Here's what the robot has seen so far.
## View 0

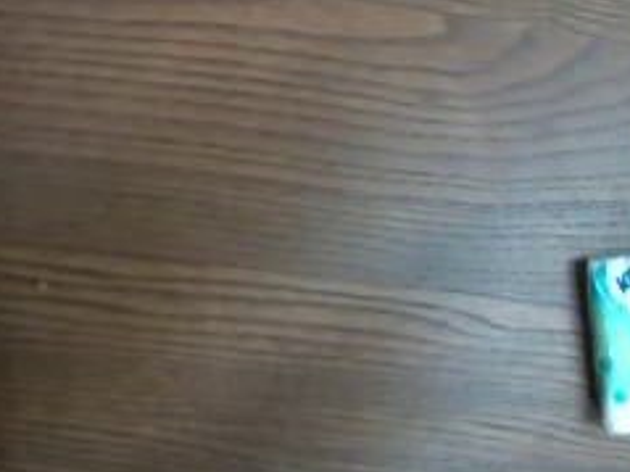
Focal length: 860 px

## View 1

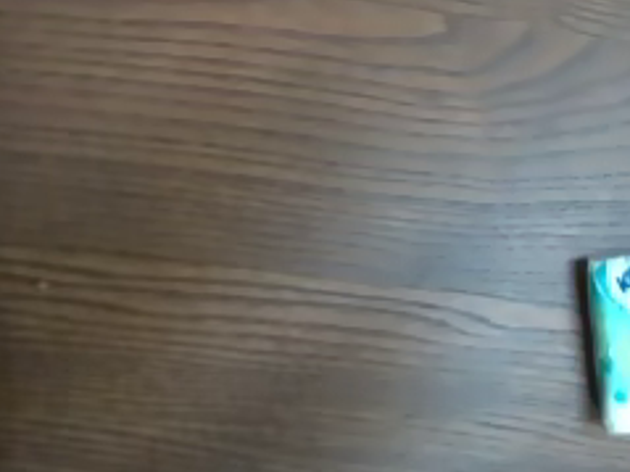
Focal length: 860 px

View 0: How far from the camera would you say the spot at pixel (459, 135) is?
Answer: Approx. 378 millimeters.
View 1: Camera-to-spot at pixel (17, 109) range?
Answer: Approx. 390 millimeters.
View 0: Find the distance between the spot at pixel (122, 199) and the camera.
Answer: Approx. 385 millimeters.
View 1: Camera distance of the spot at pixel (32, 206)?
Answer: Approx. 387 millimeters.
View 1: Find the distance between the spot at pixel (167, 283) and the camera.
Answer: Approx. 382 millimeters.
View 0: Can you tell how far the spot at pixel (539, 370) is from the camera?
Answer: Approx. 370 millimeters.
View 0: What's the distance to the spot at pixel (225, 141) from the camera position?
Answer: Approx. 384 millimeters.
